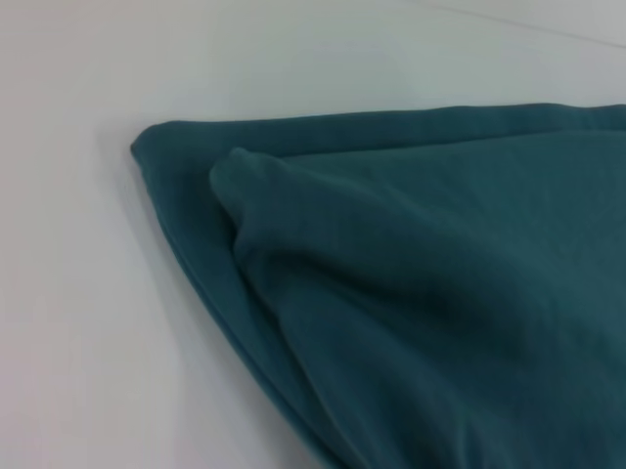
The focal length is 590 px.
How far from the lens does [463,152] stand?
30.8 cm

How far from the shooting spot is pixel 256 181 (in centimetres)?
23.3

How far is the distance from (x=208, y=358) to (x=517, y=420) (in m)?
0.122

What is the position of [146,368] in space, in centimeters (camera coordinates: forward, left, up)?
(19.8, 5.3, -4.3)

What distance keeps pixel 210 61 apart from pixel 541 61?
0.756ft

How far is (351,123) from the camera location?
0.950 ft

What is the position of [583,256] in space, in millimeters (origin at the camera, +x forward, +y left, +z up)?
(306, -141, -9)

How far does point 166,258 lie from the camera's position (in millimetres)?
220

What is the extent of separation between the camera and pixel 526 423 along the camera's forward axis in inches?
9.23

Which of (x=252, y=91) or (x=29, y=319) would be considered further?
(x=252, y=91)

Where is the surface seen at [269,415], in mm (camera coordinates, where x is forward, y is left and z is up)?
(206, 13, -62)

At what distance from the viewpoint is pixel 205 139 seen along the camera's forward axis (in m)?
0.249

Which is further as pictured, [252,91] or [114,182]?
[252,91]

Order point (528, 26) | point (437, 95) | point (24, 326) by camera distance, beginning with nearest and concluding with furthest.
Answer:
point (24, 326)
point (437, 95)
point (528, 26)

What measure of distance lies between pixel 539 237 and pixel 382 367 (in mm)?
127

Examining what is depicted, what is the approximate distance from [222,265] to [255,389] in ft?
0.156

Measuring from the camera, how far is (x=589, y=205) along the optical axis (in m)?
0.329

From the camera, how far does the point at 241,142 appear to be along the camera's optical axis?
25.6 centimetres

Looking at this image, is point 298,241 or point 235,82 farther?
point 235,82

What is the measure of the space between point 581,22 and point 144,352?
0.400m

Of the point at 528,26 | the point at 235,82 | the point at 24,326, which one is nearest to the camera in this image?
the point at 24,326

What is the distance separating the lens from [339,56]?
0.313 meters

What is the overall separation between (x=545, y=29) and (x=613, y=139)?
9.8cm
